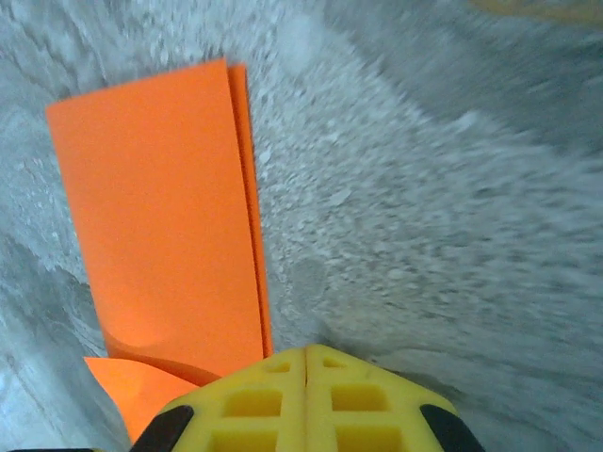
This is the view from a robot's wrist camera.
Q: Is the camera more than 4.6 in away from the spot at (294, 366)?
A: no
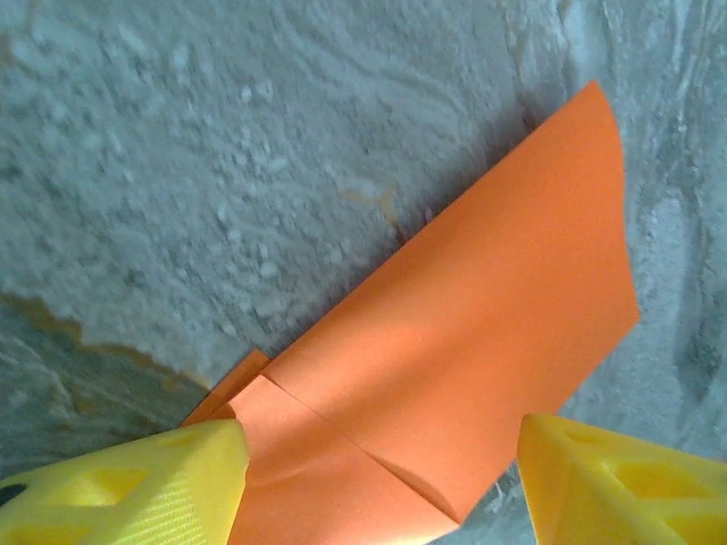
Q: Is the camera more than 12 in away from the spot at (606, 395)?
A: no
